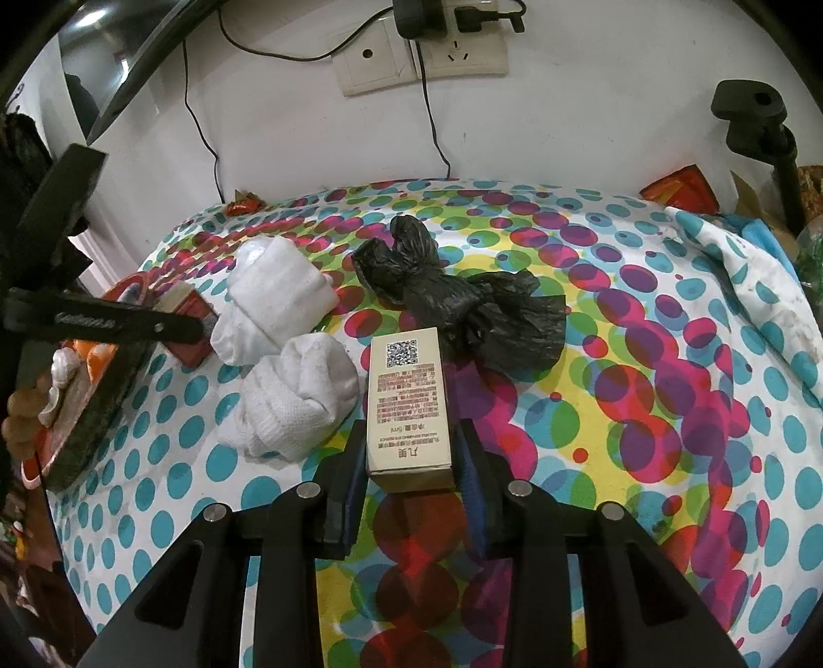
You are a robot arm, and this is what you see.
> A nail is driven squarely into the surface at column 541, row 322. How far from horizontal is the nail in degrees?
Roughly 74 deg
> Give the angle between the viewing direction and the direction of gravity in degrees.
Roughly 44 deg
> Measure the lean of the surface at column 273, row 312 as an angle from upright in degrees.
Roughly 27 deg
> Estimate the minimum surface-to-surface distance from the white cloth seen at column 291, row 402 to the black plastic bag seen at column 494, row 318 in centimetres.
Roughly 3.3 centimetres
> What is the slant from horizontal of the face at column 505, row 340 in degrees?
Roughly 15 deg
